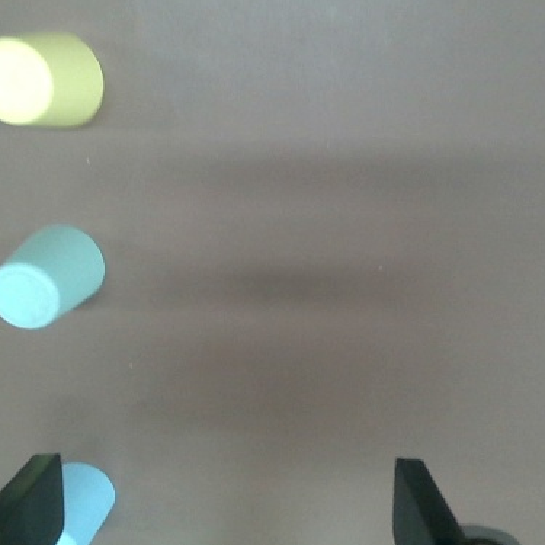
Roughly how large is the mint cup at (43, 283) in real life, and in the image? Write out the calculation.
Real span ≈ 10.2 cm
Edges: (6, 321), (90, 237)
Apparent span = √((90 − 6)² + (321 − 237)²) = 119 px
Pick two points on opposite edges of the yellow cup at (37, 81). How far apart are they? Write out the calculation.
Real span ≈ 6.6 cm
Edges: (37, 34), (37, 125)
Apparent span = 125 − 34 = 91 px
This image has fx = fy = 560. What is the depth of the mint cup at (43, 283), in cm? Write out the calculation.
Depth = focal length × real span / apparent span = 560 × 10.2 / 119 = 48.0 cm
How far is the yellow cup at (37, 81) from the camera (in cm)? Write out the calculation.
Depth = focal length × real span / apparent span = 560 × 6.6 / 91 = 40.6 cm
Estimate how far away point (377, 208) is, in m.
0.485
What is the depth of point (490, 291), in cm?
50.5
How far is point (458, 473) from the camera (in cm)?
56.9
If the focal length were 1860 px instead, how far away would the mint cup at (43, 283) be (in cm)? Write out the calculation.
Depth = focal length × real span / apparent span = 1860 × 10.2 / 119 = 159.4 cm
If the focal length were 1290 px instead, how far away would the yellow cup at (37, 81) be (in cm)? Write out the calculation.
Depth = focal length × real span / apparent span = 1290 × 6.6 / 91 = 93.6 cm
